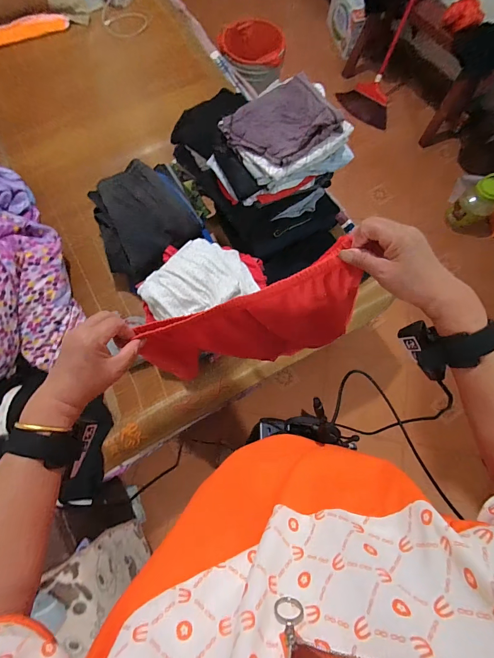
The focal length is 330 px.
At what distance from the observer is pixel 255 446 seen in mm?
416

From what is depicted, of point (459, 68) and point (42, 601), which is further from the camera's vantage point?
point (459, 68)

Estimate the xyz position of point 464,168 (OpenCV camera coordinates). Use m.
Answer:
(1.151, -0.850, 1.725)

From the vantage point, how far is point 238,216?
3.112 feet

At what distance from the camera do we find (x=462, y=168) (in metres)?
1.740

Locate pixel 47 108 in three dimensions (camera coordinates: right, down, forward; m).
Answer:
(-0.816, -0.902, 1.329)

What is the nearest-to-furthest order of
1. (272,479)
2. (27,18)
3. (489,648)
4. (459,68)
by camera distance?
(489,648)
(272,479)
(27,18)
(459,68)

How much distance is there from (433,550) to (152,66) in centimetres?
178.9

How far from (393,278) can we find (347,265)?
0.065 metres

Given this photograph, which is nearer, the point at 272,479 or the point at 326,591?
the point at 326,591

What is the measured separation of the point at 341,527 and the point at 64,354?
1.055 ft

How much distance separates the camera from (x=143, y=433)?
0.887 meters

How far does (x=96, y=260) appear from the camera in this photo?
1.062m

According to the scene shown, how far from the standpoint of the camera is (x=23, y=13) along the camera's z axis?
1.346 m

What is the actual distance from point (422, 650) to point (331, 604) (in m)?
0.058

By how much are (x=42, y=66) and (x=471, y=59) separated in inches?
76.57

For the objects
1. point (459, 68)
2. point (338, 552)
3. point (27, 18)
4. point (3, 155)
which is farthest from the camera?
point (459, 68)

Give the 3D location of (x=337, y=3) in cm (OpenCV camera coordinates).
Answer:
(54.6, -195.5, 195.6)

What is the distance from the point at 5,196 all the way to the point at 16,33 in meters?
0.884

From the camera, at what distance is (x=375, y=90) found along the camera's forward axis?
5.841 ft

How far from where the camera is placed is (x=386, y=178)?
75.52 inches

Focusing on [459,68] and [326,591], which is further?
[459,68]

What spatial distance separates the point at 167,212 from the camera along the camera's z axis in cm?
93.0
